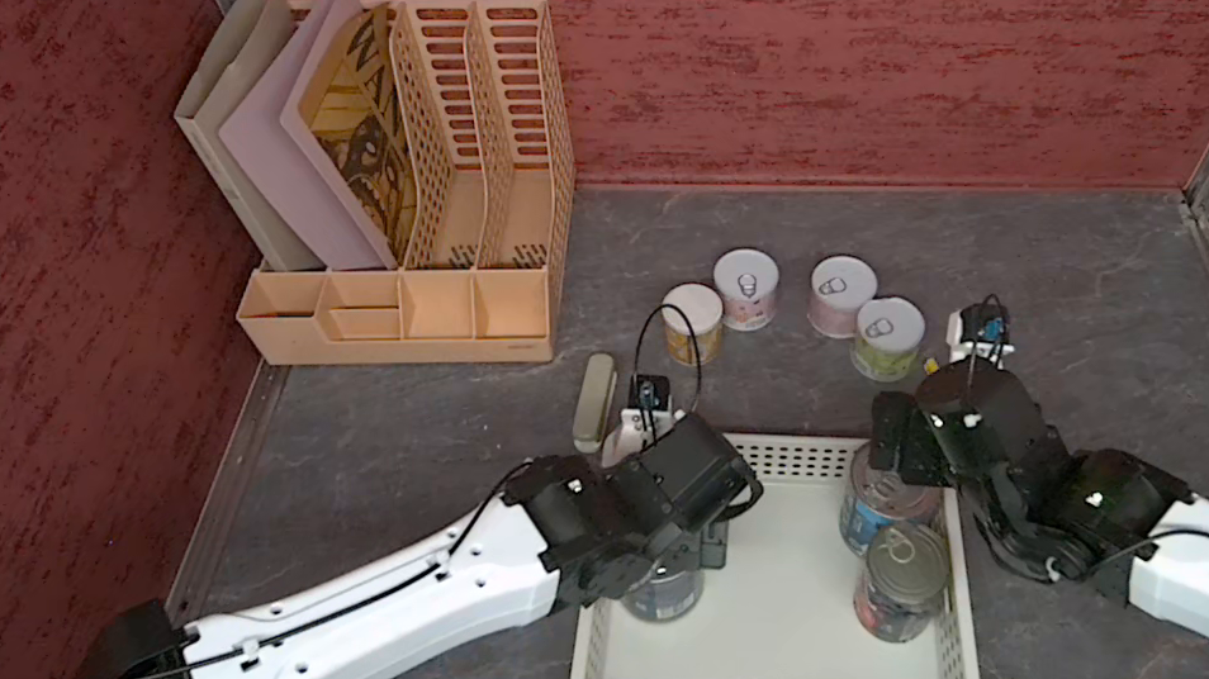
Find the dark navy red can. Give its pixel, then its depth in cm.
(906, 584), 79.2 cm
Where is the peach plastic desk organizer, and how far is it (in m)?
(398, 176), 1.078 m
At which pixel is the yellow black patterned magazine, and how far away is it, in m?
(358, 109), 1.008 m
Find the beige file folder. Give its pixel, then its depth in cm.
(262, 27), 96.0 cm
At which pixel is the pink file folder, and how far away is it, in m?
(255, 127), 0.900 m
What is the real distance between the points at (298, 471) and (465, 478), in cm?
17.9
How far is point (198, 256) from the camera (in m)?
0.974
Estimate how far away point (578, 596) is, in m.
0.552
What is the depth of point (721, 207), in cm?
122.0
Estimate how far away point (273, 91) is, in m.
0.914
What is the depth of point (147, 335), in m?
0.898
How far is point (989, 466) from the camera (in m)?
0.588
